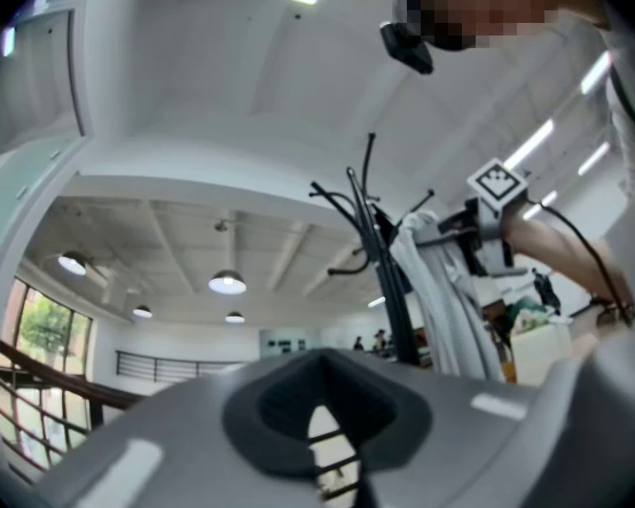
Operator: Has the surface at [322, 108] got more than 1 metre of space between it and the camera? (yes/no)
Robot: Yes
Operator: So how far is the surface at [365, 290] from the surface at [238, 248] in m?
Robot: About 4.78 metres
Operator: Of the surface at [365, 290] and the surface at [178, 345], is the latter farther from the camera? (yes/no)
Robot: No
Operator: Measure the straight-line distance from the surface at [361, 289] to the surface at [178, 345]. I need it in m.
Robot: About 6.57 metres
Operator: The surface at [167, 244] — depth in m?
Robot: About 2.96 metres
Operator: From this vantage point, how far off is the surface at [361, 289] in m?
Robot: About 6.45 metres
